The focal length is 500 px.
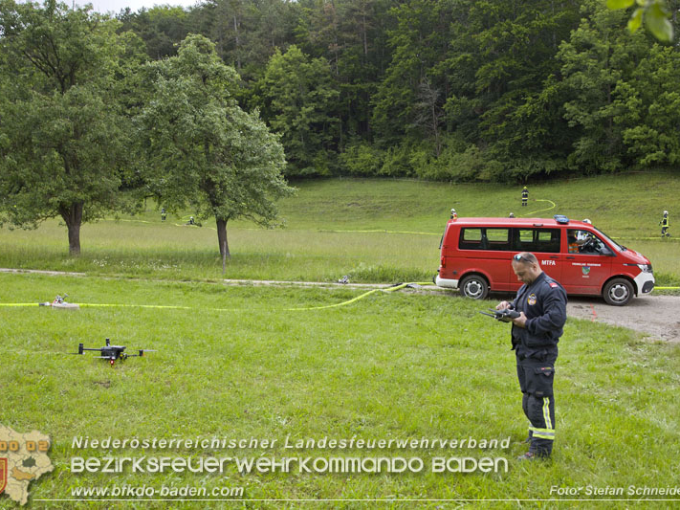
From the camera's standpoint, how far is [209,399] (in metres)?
6.06

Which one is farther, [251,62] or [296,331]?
[251,62]

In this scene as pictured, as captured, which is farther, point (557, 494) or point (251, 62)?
point (251, 62)

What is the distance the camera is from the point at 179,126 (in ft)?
68.0

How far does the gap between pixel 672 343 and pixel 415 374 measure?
17.5ft

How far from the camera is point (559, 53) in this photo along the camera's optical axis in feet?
169

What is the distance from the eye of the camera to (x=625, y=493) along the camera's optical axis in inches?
178

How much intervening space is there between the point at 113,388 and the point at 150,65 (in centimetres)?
1896

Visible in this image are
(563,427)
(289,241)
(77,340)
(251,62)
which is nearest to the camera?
(563,427)

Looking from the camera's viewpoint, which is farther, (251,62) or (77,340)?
(251,62)

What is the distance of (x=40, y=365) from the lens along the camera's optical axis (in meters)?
6.93

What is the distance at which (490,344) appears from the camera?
9262 millimetres

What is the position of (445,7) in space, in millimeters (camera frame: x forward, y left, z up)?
(65924, -13824, 32611)

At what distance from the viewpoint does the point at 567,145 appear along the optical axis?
52.8 metres

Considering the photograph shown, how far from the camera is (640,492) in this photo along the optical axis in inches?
178

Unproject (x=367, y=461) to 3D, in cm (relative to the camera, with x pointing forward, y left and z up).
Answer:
(485, -27, -201)

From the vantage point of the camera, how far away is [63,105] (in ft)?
64.8

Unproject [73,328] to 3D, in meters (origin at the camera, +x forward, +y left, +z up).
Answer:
(9.03, 4.89, -1.35)

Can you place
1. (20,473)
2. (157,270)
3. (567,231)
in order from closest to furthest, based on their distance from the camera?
(20,473) < (567,231) < (157,270)

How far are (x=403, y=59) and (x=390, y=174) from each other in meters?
17.1

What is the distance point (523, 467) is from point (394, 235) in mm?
27639

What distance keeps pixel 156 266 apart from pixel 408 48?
57964 mm

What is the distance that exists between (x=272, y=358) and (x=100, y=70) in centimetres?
1953
